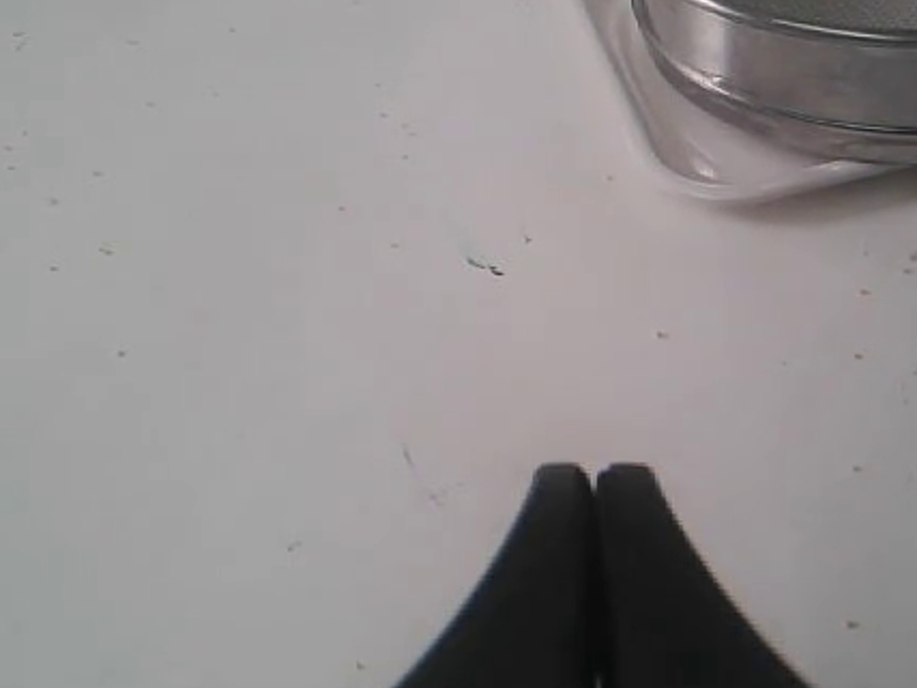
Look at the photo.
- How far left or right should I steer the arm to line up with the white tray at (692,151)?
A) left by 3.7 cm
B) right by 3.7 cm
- B)
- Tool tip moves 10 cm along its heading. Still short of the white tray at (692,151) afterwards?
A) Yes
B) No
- A)
